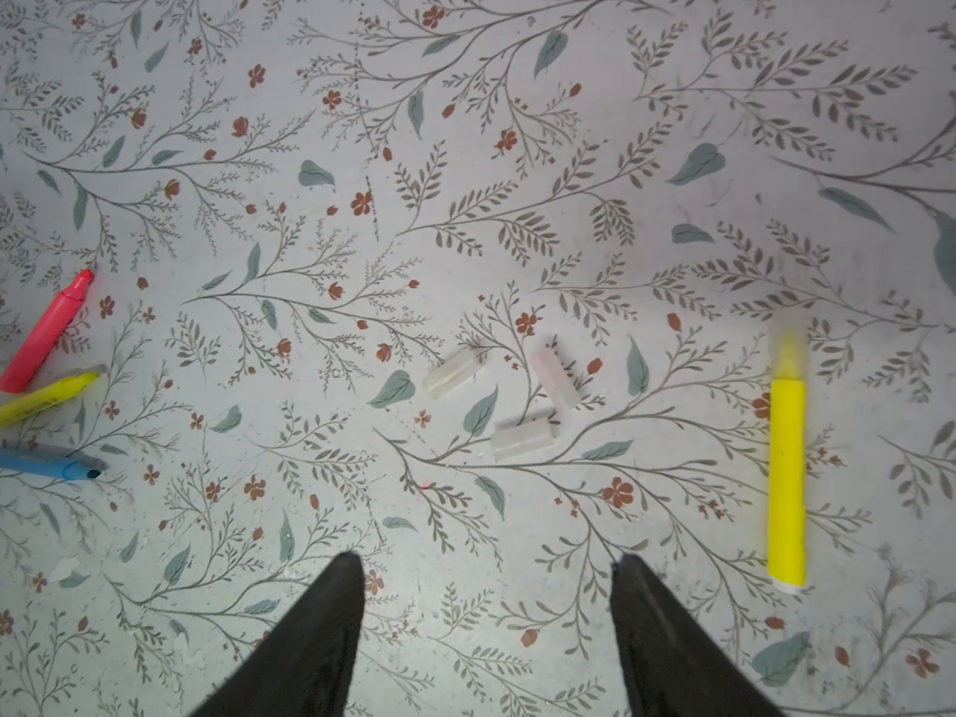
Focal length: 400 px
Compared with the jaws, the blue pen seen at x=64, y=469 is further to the left in the image.
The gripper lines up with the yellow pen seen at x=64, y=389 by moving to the left.
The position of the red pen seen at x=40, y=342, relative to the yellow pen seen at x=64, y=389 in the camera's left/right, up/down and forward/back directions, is 31 mm left, 35 mm up and 11 mm forward.
